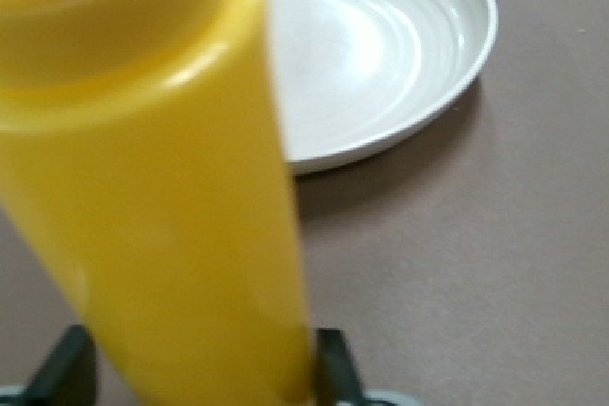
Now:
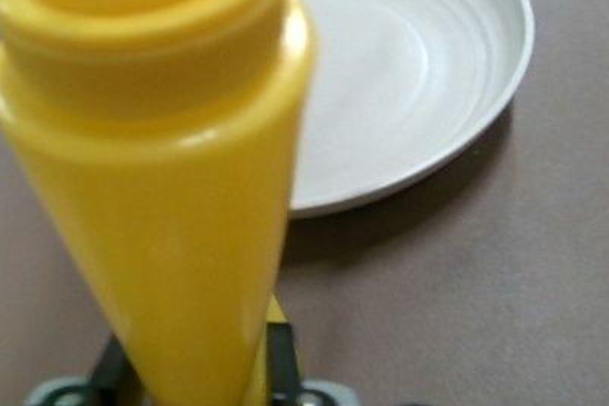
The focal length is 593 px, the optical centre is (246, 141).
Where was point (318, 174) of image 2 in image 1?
[319, 139]
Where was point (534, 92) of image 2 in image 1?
[492, 60]
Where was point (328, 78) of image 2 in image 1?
[308, 58]
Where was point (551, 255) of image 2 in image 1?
[538, 189]
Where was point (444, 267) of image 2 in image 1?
[449, 208]
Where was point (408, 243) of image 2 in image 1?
[412, 192]
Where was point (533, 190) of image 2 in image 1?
[510, 138]
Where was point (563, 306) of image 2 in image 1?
[558, 228]
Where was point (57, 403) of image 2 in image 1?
on the gripper
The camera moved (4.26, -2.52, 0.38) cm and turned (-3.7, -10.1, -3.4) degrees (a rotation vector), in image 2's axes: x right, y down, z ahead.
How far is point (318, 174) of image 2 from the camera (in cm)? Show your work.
Match in image 1: (319, 139)
Lens distortion: small
Corrected for the turn = (319, 139) rotated by (3.7, 10.1, 3.4) degrees = (430, 107)
Shift in x = 430 - 318 = 112 px
Pixels from centre = 430 - 246 = 184 px
Depth = (focal length * move right - pixels from centre * move ahead) / shift = (593 * 4.26 - 184 * 0.38) / 112 = (2526.18 - 69.92) / 112 = 2456.26 / 112 = 21.9 cm
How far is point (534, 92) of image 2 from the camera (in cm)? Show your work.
Match in image 1: (492, 60)
Lens distortion: small
Corrected for the turn = (492, 60) rotated by (3.7, 10.1, 3.4) degrees = (636, 30)
Shift in x = 636 - 534 = 102 px
Pixels from centre = 636 - 246 = 390 px
Depth = (focal length * move right - pixels from centre * move ahead) / shift = (593 * 4.26 - 390 * 0.38) / 102 = (2526.18 - 148.2) / 102 = 2377.98 / 102 = 23.3 cm
